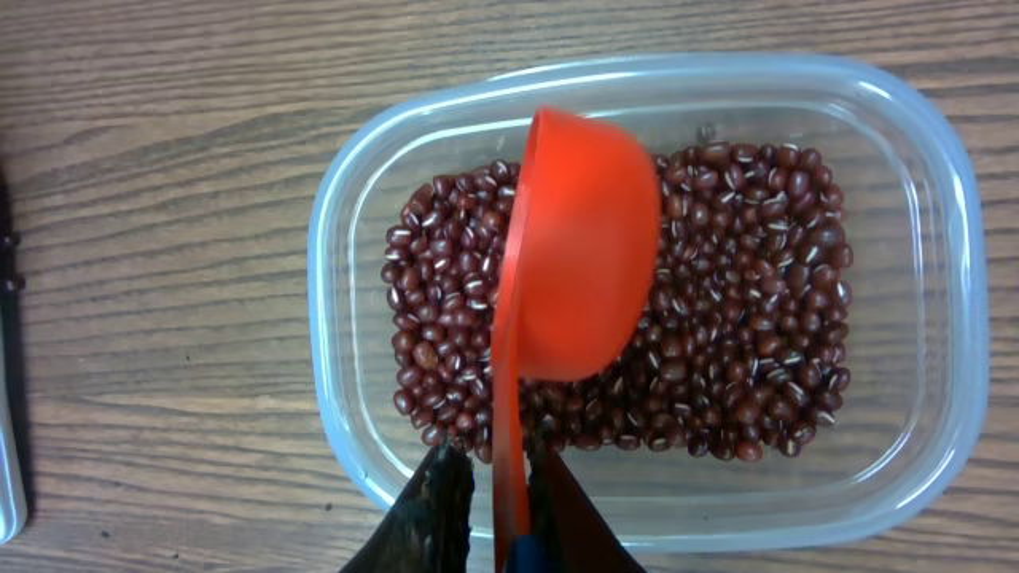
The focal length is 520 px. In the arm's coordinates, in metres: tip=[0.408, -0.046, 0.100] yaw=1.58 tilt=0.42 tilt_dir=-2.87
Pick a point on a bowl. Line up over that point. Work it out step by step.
Bowl: at (680, 503)
Going straight down, the gripper lands at: (531, 390)
Error right in the image ≈ 0.055 m
Error up in the image ≈ -0.051 m
Image right, in the arm's axes = (cos(yaw), sin(yaw)) = (cos(1.58), sin(1.58)) = (-0.009, 1.000)
Image up, in the arm's axes = (-sin(yaw), cos(yaw)) = (-1.000, -0.009)
Move = error right * image right + error up * image up = 0.055 * (-0.009, 1.000) + (-0.051) * (-1.000, -0.009) = (0.051, 0.055) m
Target = tip + move = (0.408, -0.046) + (0.051, 0.055) = (0.459, 0.009) m
Length of the move = sqrt(0.051^2 + 0.055^2) = 0.075 m
Lined up before moving (within 0.02 m)? 0.075 >= 0.02, so no
